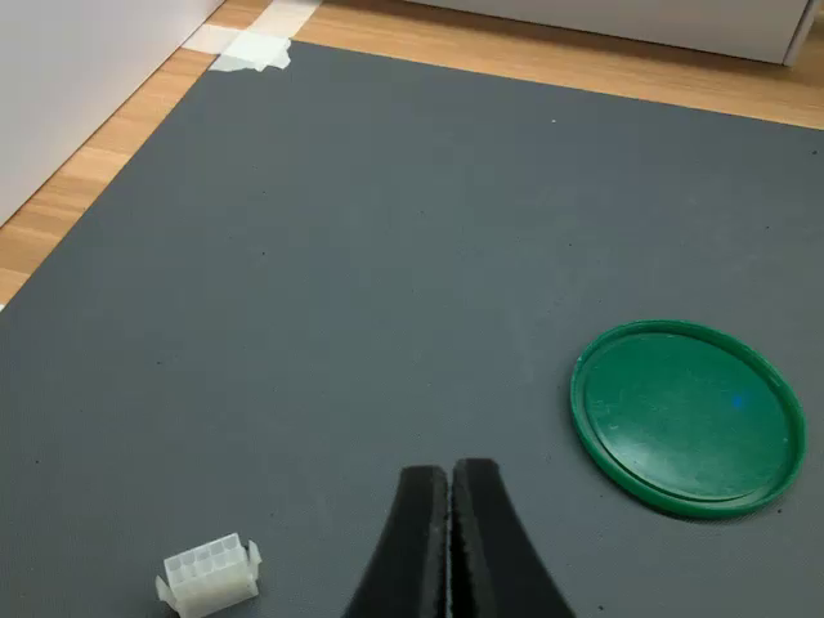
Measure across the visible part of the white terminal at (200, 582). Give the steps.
Actual size ≈ 3.3 cm
Endpoints: (159, 598), (261, 559)
Size in the image = √((261 − 159)² + (598 − 559)²) = 109 px
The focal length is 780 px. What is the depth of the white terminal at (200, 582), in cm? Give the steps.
Depth = focal length × actual size / size in the image = 780 × 3.3 / 109 = 23.6 cm
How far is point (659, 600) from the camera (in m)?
0.254
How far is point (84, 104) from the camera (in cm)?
44.0
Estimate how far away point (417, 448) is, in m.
0.292
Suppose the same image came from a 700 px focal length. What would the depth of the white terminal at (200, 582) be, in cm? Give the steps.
Depth = focal length × actual size / size in the image = 700 × 3.3 / 109 = 21.2 cm
